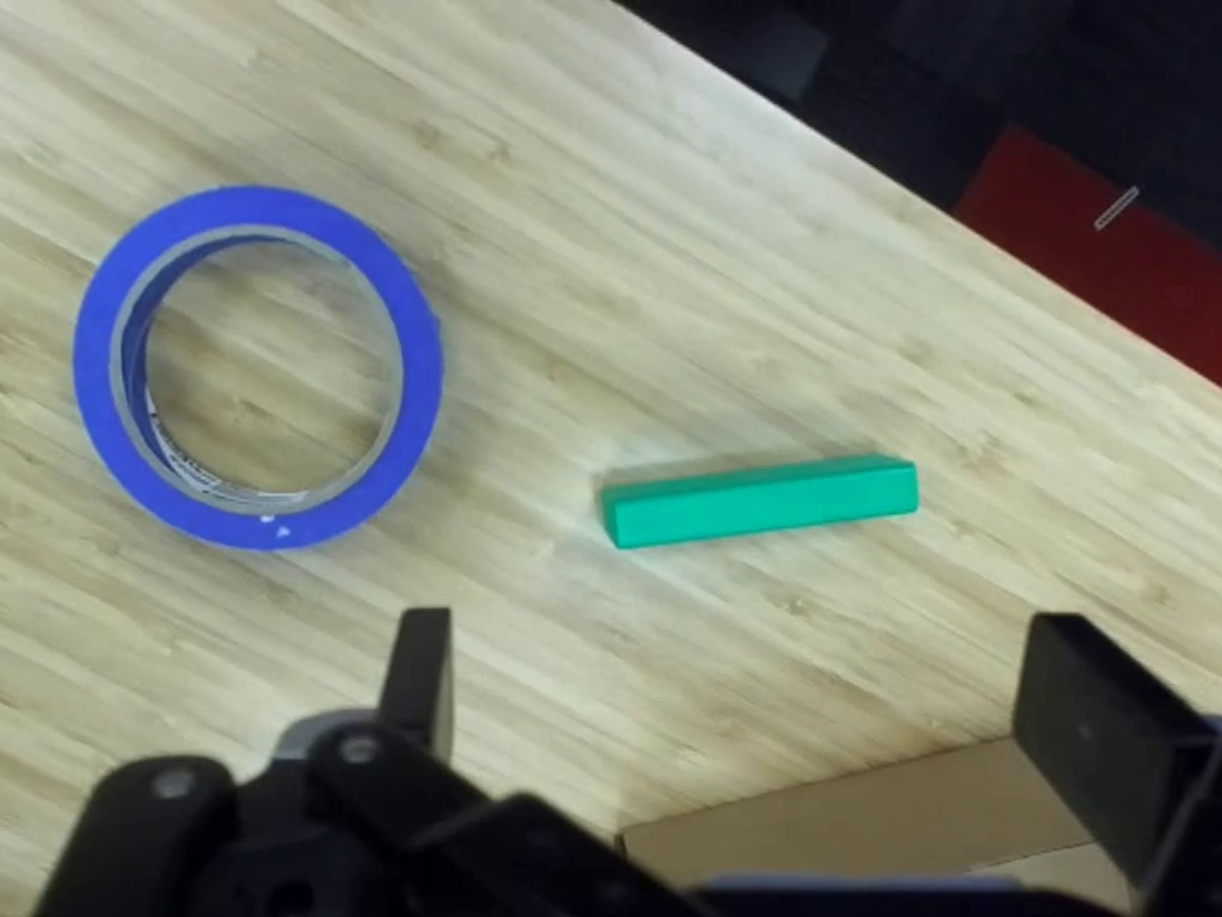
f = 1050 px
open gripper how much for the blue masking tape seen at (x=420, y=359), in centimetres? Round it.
10 cm
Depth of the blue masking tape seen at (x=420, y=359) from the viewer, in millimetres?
297 mm
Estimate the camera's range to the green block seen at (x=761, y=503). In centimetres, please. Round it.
31 cm
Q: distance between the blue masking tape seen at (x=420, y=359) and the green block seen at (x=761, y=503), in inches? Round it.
4 in
